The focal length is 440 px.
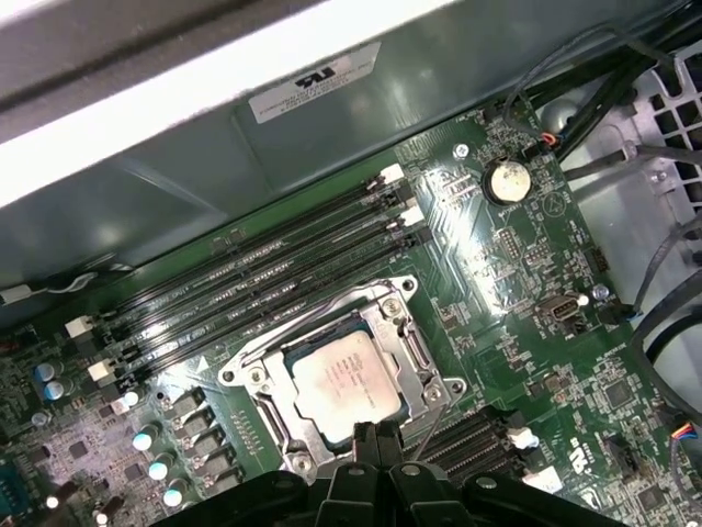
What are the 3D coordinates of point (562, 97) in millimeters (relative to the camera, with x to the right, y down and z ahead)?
(117, -94, 236)

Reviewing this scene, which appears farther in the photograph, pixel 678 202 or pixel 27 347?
pixel 678 202

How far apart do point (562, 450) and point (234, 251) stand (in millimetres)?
193

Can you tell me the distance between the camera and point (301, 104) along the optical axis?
0.104m

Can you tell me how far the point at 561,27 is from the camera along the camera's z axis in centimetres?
15.6

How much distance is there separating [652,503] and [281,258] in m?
0.232

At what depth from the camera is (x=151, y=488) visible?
0.661 ft

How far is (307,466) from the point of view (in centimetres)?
20.2

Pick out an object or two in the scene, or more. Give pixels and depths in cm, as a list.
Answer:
- motherboard (516, 276): 21.7 cm
- cpu (346, 382): 20.2 cm

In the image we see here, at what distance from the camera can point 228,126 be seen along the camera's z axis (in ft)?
0.318

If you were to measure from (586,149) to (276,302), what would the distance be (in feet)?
0.613

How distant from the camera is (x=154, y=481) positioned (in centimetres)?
20.1

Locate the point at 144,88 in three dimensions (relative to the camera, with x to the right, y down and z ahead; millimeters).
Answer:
(-26, -23, 54)

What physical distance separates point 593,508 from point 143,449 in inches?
8.94

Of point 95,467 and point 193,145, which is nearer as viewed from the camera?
point 193,145

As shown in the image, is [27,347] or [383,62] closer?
[383,62]

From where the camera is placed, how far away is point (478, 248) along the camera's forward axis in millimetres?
215

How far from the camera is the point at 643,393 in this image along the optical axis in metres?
0.226
